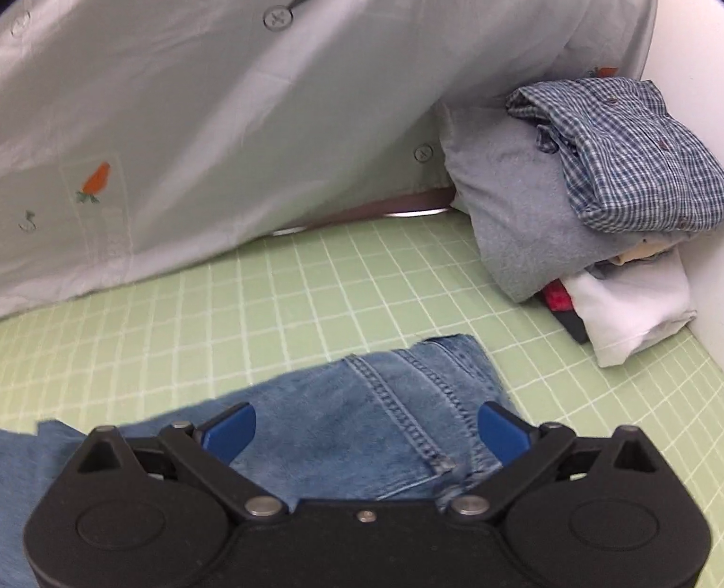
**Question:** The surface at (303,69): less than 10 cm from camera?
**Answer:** no

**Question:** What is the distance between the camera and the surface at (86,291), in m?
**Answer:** approx. 0.380 m

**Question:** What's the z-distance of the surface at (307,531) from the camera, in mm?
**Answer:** approx. 47 mm

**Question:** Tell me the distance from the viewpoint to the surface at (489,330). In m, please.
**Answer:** approx. 0.355 m

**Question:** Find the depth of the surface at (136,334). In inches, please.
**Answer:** approx. 13.3 in

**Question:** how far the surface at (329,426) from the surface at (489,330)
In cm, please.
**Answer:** approx. 20.5 cm

